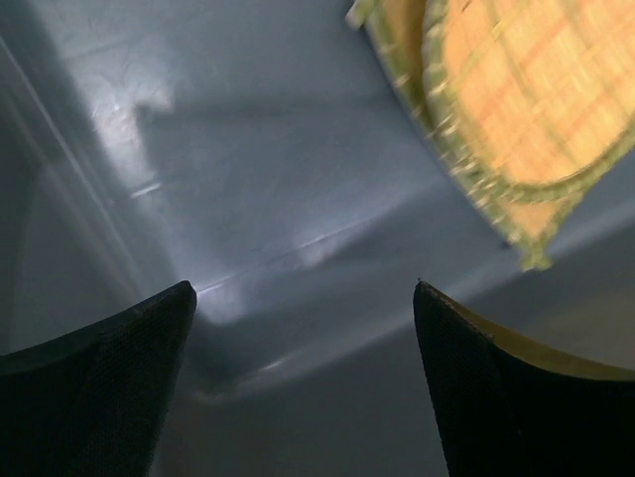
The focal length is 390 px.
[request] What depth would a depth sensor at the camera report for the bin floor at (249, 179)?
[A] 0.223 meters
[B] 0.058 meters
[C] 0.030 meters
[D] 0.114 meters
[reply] A
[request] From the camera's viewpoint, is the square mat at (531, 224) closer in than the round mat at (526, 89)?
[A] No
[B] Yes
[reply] A
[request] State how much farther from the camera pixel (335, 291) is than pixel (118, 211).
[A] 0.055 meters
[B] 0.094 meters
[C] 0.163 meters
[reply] A
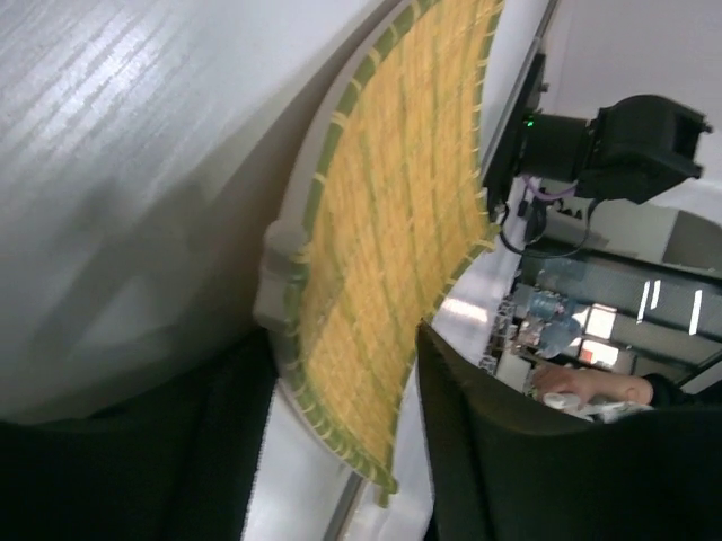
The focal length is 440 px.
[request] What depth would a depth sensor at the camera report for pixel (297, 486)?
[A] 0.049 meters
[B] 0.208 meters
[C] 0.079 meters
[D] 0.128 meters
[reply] B
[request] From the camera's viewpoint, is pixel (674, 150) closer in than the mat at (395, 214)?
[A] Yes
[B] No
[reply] B
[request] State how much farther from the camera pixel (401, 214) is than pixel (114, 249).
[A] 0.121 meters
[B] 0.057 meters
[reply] A
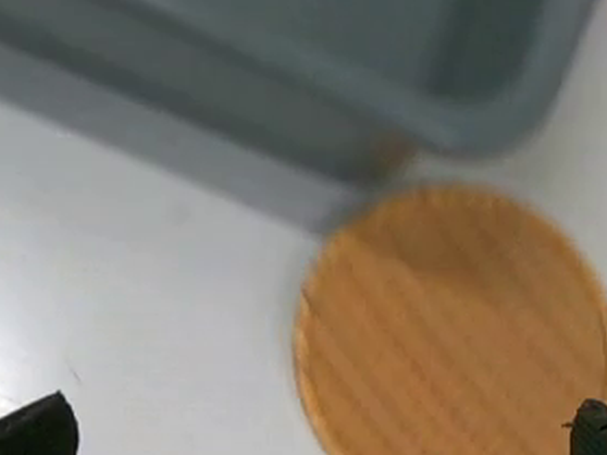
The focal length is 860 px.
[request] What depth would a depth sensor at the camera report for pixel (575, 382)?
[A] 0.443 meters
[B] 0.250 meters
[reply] A
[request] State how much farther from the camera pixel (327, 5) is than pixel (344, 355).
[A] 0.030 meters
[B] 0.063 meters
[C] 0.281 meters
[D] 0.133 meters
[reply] B
